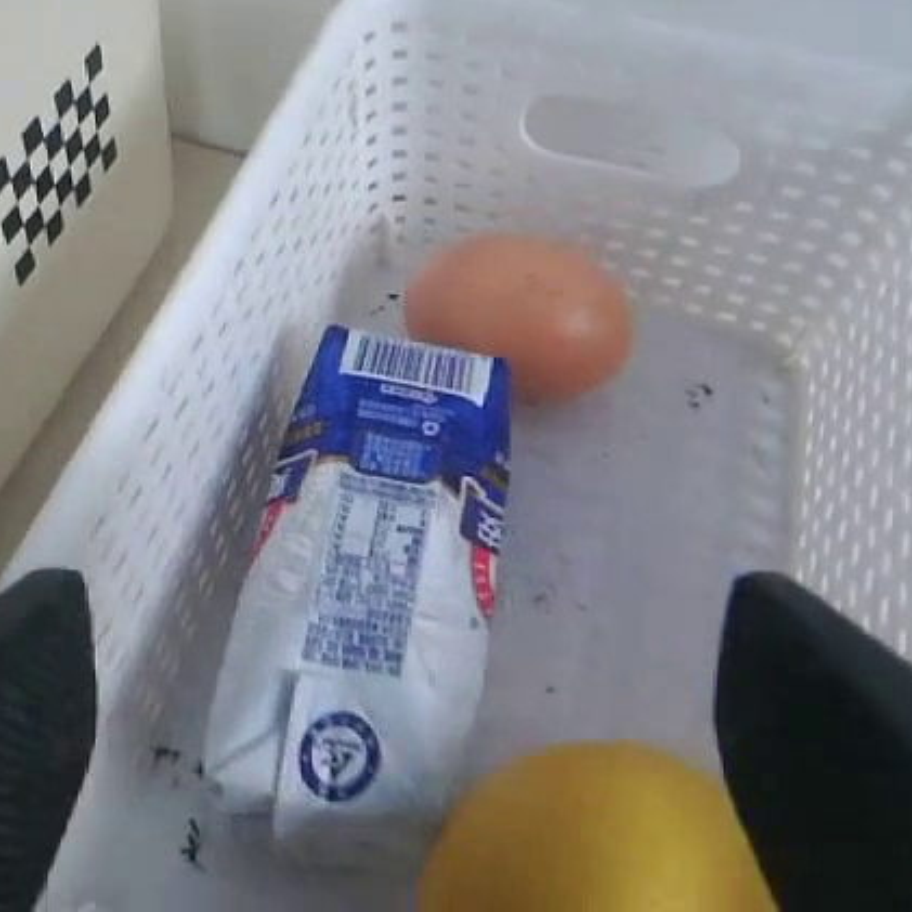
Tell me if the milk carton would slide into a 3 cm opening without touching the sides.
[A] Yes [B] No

[B]

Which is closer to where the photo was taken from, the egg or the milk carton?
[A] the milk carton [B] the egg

[A]

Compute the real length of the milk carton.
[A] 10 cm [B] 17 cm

[A]

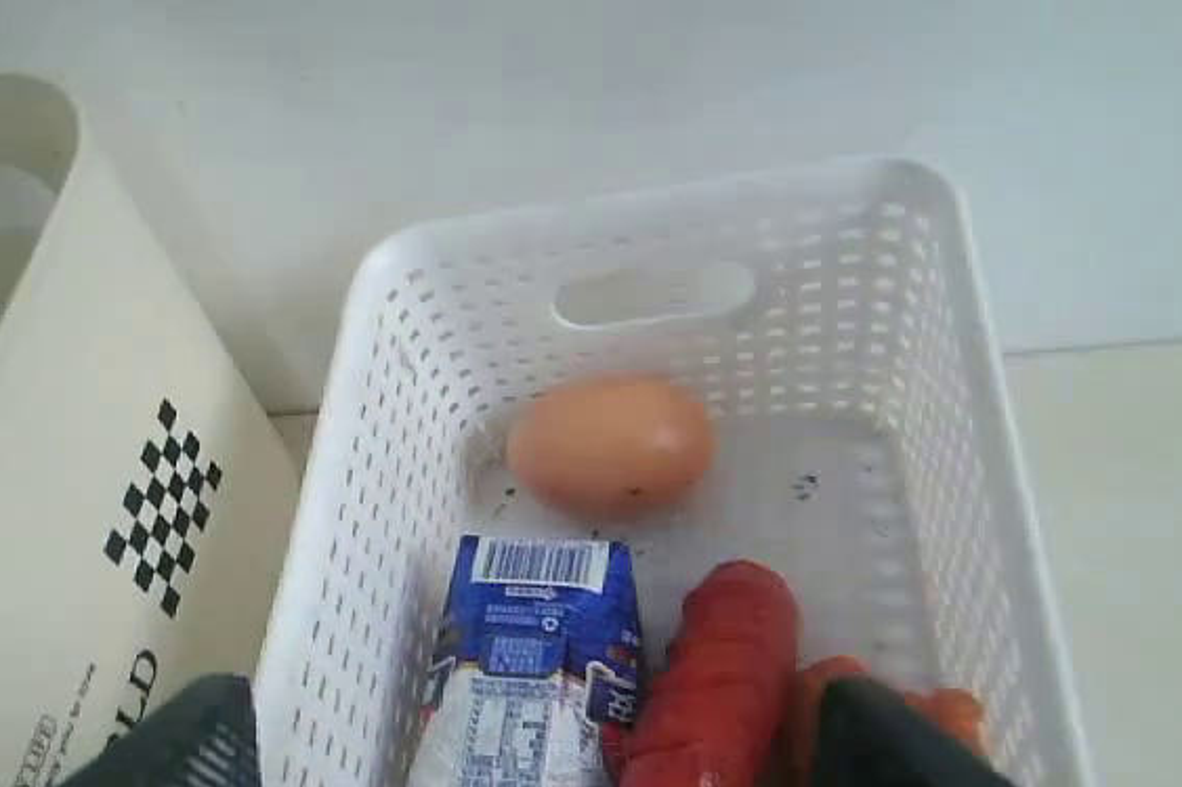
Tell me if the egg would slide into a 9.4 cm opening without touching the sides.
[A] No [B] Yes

[B]

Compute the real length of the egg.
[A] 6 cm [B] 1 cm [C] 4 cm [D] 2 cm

[A]

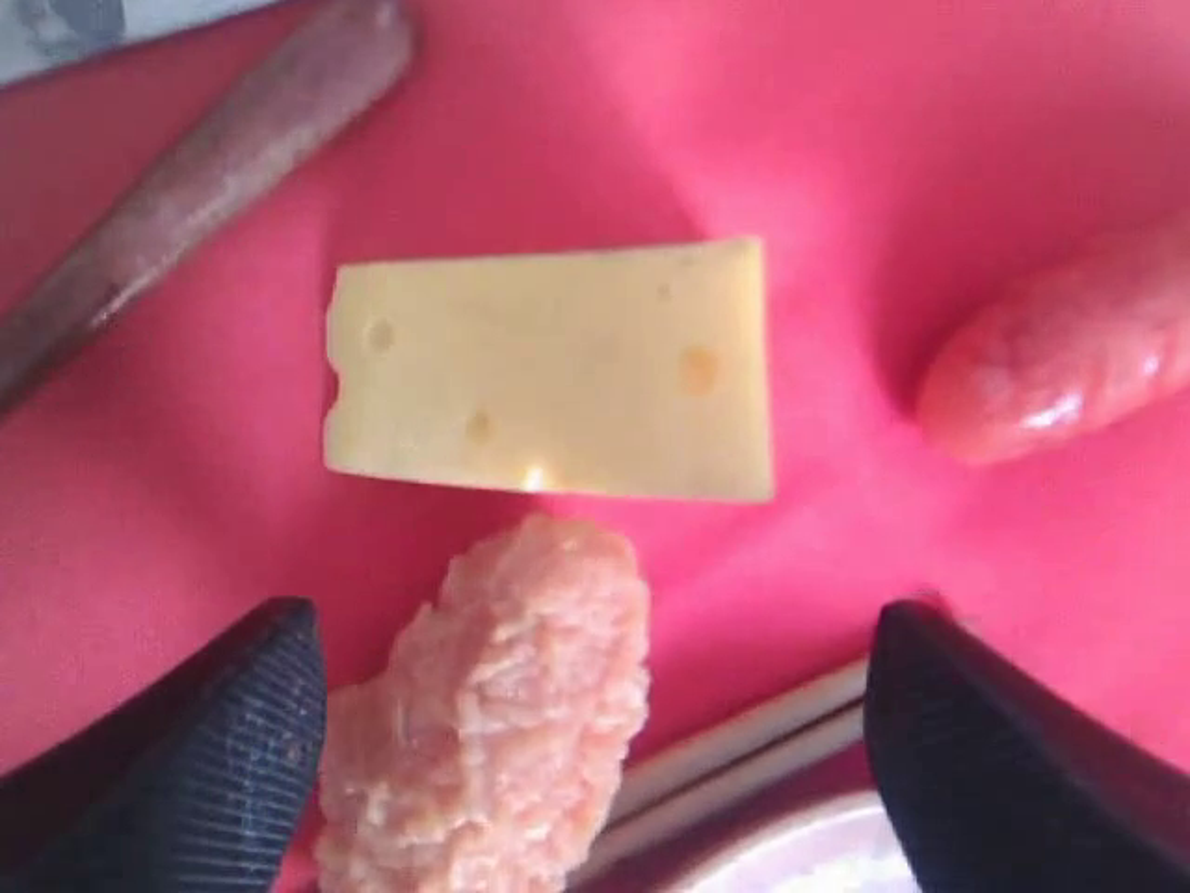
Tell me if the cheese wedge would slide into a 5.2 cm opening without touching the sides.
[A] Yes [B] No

[A]

